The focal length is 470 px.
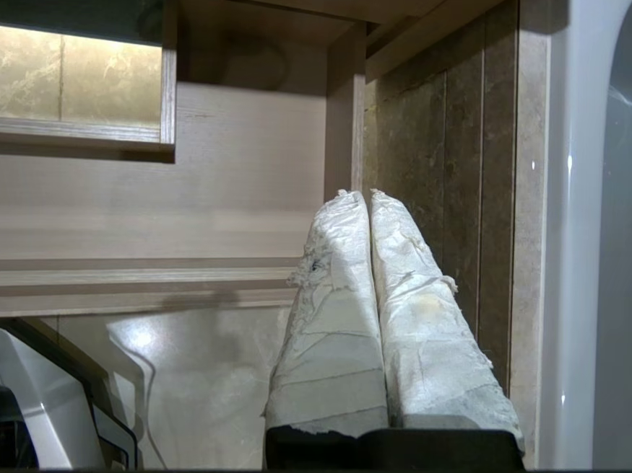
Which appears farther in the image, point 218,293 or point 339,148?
point 339,148

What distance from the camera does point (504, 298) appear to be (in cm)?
55.6

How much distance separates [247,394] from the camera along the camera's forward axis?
1.034 metres

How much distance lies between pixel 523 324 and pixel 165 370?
72.1cm

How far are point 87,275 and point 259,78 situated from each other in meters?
0.398

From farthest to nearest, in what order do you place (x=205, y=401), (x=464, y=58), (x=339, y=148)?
1. (x=205, y=401)
2. (x=339, y=148)
3. (x=464, y=58)

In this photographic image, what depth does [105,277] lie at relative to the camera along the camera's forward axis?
588mm

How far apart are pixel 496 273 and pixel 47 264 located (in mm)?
569

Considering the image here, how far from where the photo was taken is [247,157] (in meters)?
0.754

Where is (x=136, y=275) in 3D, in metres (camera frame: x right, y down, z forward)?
(-0.228, 0.050, 0.602)

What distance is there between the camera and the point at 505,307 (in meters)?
0.554

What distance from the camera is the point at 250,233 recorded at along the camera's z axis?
759mm

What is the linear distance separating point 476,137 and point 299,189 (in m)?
0.301

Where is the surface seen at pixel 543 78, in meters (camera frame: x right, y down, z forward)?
(0.270, -0.187, 0.544)

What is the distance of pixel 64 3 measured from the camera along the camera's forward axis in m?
0.688

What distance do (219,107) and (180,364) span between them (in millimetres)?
547

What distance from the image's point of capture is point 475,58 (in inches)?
23.91

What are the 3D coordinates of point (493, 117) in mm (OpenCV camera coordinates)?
(222, -148, 576)

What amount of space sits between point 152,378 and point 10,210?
46.4 centimetres

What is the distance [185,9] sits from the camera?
652mm

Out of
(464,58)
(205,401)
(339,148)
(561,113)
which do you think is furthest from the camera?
(205,401)

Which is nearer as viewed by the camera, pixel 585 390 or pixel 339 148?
pixel 585 390
